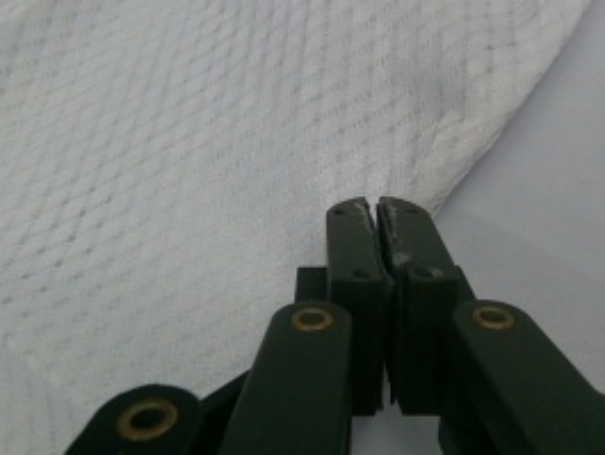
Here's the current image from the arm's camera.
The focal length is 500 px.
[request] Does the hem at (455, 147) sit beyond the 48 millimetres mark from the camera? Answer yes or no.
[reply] Yes.
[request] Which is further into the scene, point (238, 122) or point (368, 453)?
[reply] point (238, 122)
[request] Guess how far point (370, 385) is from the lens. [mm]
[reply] 78
